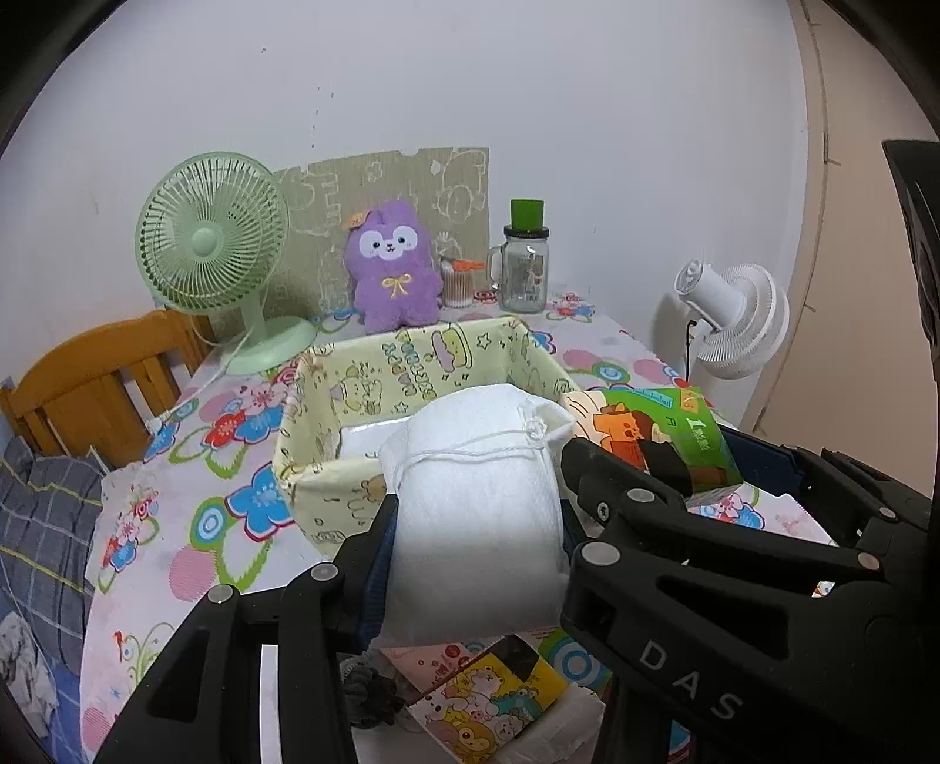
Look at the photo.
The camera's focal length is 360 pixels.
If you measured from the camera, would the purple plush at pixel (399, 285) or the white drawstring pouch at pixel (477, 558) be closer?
the white drawstring pouch
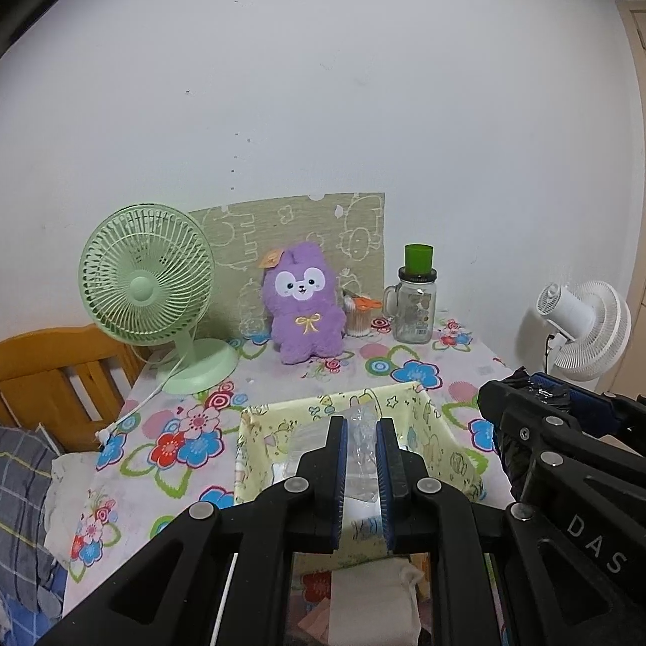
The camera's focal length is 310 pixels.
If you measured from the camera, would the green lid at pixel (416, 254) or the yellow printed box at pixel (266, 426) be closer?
the yellow printed box
